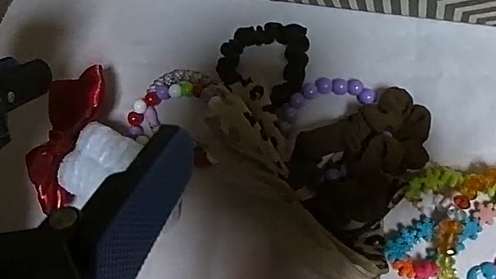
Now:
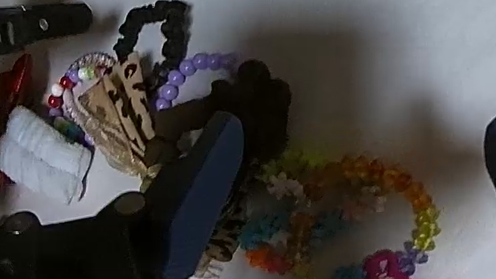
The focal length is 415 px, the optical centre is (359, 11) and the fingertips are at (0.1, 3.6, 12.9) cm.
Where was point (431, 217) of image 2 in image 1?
out of view
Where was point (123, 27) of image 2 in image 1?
[225, 46]
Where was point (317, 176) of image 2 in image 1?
[459, 189]
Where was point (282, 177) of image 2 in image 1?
[428, 192]
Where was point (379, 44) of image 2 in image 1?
[495, 77]
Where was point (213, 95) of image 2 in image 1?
[348, 120]
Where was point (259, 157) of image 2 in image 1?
[404, 175]
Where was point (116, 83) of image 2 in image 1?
[248, 105]
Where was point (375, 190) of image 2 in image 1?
out of view
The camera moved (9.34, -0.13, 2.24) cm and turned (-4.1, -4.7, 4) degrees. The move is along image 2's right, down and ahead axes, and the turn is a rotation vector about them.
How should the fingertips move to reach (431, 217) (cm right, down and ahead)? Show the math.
In image 1: out of view, so can't triangulate
Depth by eye ≈ 16.5 cm
Right of the camera ≈ 3.2 cm
Down from the camera ≈ 9.1 cm
From the fingertips = (right, down, depth) - fingertips = (3.2, 9.1, 16.5) - (0.1, 3.6, 12.9) = (3.1, 5.5, 3.6) cm
If I closed now, would that point be between the fingertips? no
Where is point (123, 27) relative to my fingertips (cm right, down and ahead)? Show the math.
In image 1: (225, 46)
Lens distortion: too large to triangulate
Depth by eye ≈ 24.6 cm
Right of the camera ≈ -15.8 cm
Down from the camera ≈ 1.1 cm
From the fingertips = (right, down, depth) - fingertips = (-15.8, 1.1, 24.6) - (0.1, 3.6, 12.9) = (-15.9, -2.5, 11.7) cm
If I closed now, would that point be between the fingertips? no
